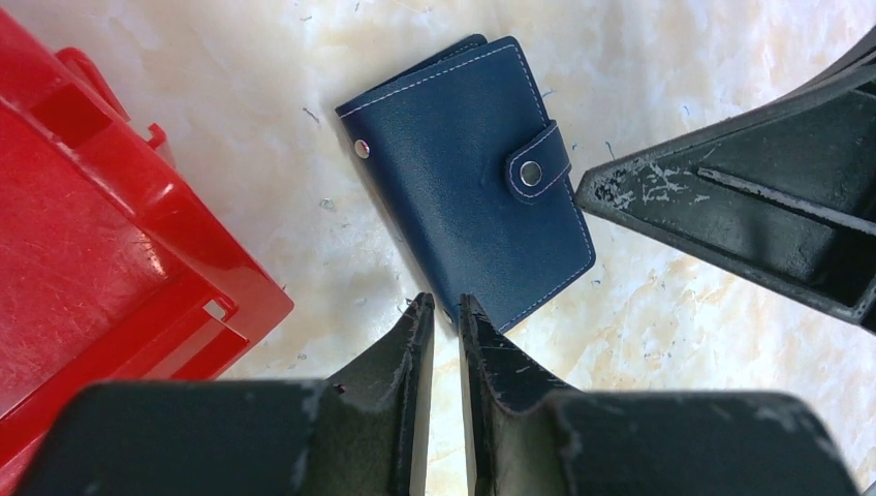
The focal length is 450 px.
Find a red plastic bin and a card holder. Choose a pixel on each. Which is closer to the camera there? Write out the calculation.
Red plastic bin: pixel (141, 300), depth ≈ 13.4 cm
Card holder: pixel (455, 133), depth ≈ 16.4 cm
Depths: 13.4 < 16.4
Answer: red plastic bin
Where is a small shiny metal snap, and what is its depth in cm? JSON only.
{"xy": [530, 169], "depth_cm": 17.5}
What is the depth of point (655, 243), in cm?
24.8
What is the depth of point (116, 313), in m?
0.13
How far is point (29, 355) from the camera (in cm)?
12.3
